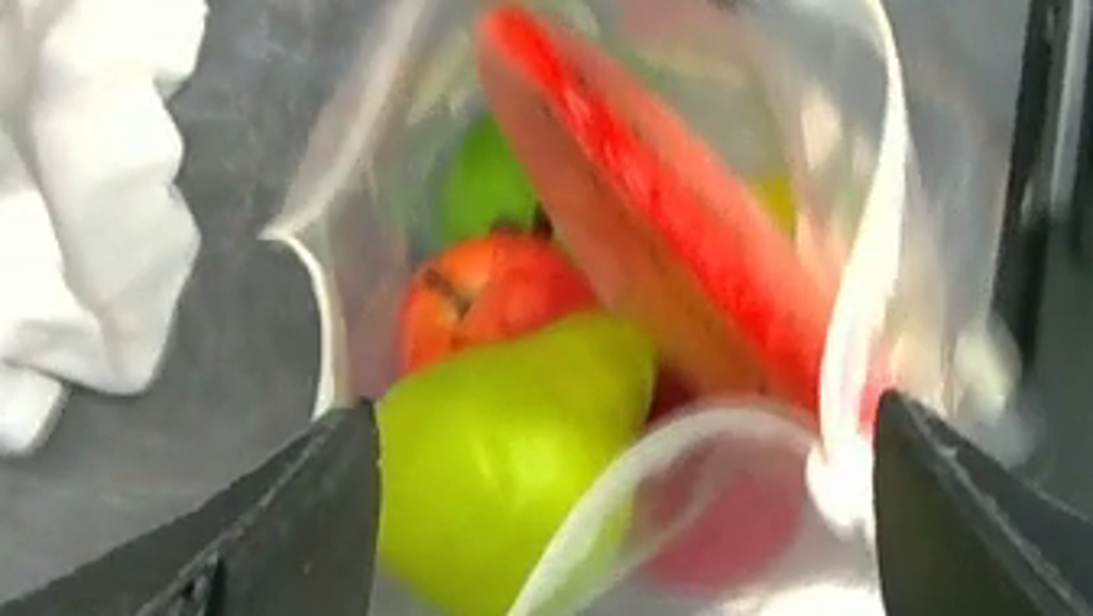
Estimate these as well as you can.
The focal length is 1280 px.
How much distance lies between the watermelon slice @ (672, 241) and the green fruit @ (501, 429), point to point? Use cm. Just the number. 6
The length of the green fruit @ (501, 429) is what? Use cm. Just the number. 8
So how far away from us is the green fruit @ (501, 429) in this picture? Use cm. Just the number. 29
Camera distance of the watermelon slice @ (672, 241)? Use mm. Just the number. 286
